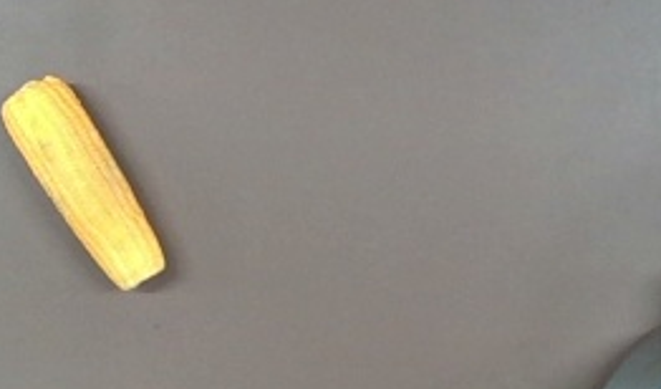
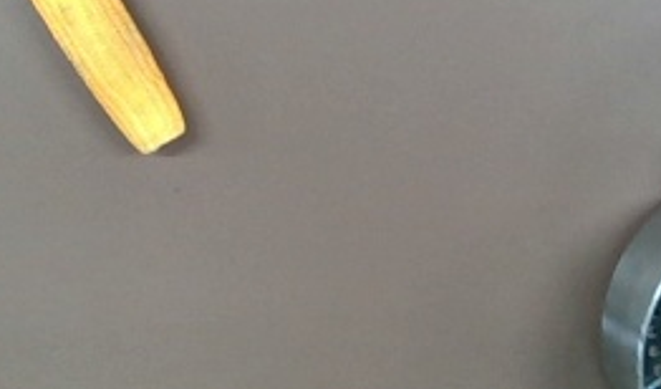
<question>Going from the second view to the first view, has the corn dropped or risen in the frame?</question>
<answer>Dropped</answer>
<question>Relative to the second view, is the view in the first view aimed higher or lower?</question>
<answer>Higher</answer>
